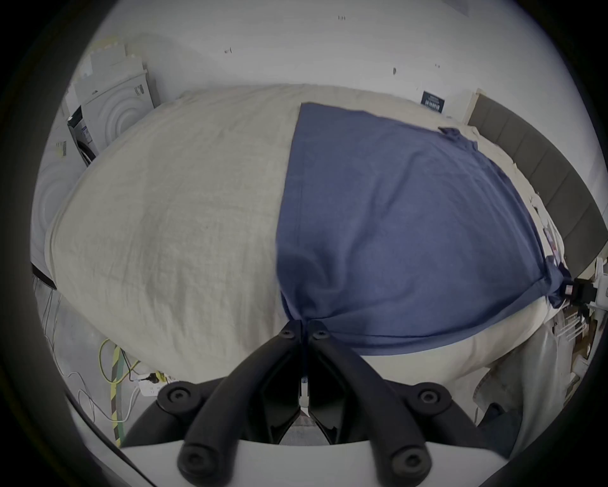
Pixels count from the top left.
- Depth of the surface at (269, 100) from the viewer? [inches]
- Somewhere near 16.2 inches.
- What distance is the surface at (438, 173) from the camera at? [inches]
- Around 9.4 inches.
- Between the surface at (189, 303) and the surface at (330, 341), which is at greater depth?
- That would be the surface at (189, 303).
